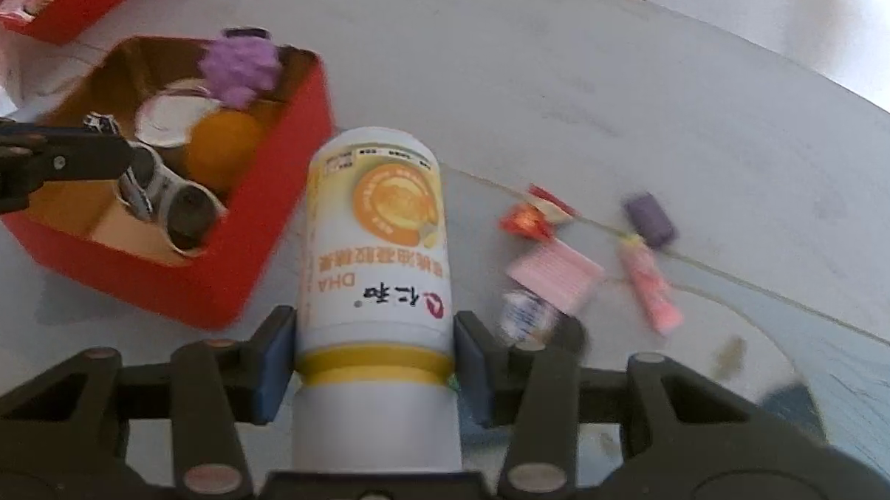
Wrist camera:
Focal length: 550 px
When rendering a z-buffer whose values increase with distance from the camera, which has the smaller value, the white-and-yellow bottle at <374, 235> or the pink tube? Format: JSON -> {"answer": "the white-and-yellow bottle"}
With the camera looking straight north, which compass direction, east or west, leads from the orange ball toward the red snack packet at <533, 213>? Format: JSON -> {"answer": "east"}
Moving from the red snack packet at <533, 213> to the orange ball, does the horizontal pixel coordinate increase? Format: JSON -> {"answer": "no"}
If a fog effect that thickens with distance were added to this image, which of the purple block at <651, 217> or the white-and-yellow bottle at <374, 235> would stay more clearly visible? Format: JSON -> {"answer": "the white-and-yellow bottle"}
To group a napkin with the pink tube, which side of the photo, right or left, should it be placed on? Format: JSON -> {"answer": "right"}
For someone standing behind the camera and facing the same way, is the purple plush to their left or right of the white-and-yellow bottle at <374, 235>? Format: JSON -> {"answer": "left"}
